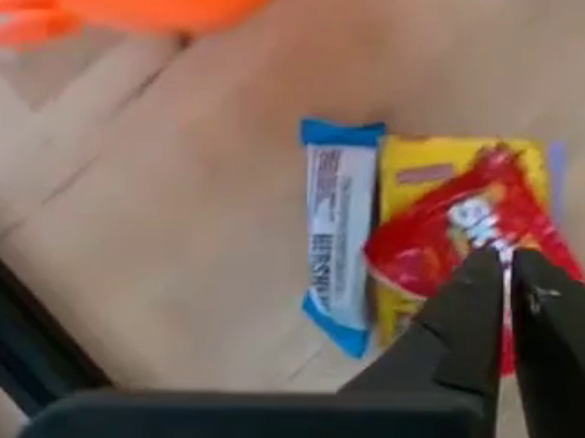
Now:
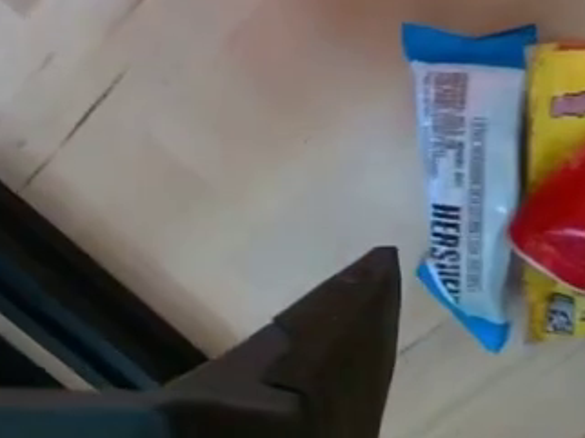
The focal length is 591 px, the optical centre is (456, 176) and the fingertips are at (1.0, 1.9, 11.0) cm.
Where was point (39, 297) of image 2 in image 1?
[2, 327]
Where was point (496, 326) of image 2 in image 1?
[359, 334]
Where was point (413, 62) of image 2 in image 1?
[307, 145]
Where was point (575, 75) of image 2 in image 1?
[411, 155]
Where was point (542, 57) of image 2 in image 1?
[389, 143]
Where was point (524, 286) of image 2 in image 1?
[377, 302]
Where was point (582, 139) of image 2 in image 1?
[415, 197]
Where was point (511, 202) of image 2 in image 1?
[366, 240]
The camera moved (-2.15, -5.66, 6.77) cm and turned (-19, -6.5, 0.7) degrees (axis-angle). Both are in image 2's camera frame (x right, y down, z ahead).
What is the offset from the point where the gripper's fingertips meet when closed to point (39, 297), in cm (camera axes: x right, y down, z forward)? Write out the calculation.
Match in image 1: (2, 327)
Lens distortion: small
Corrected for the turn = (2, 327) rotated by (19, 6.5, -0.7) degrees = (112, 129)
Disparity in y = 129 - 297 = -168 px
Pixels from centre = 129 - 176 = -47 px
Depth = (focal length × move down - pixels from centre × move ahead) / disparity = (591 × (-5.66) - (-47) × 6.77) / (-168) = (-3345.06 - (-318.19)) / (-168) = -3026.87 / (-168) = 18.0 cm
Right of the camera ≈ -12.9 cm
Down from the camera ≈ 3.7 cm
From the fingertips = (right, down, depth) - fingertips = (-12.9, 3.7, 18.0) - (1.0, 1.9, 11.0) = (-13.9, 1.8, 7.0) cm
Would the fingertips close on that exact spot? no
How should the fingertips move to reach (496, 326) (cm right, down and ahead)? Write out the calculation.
Match in image 1: (359, 334)
Lens distortion: small
Corrected for the turn = (359, 334) rotated by (19, 6.5, -0.7) degrees = (430, 134)
Disparity in y = 134 - 326 = -192 px
Pixels from centre = 134 - 176 = -42 px
Depth = (focal length × move down - pixels from centre × move ahead) / disparity = (591 × (-5.66) - (-42) × 6.77) / (-192) = (-3345.06 - (-284.34)) / (-192) = -3060.72 / (-192) = 15.9 cm
Right of the camera = (x - centre x) × depth / focal length = (496 - 456) × 15.9 / 591 = 1.1 cm
Down from the camera = (y - centre y) × depth / focal length = (326 - 176) × 15.9 / 591 = 4.0 cm
From the fingertips = (right, down, depth) - fingertips = (1.1, 4.0, 15.9) - (1.0, 1.9, 11.0) = (0.1, 2.1, 4.9) cm
Would the fingertips close on that exact spot? no
